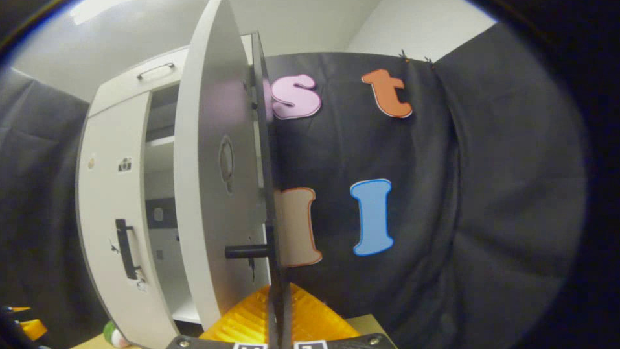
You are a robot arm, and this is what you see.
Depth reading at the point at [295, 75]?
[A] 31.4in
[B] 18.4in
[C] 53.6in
A
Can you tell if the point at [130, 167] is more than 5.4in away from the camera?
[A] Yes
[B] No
A
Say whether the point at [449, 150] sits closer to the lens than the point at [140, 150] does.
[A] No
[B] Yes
A
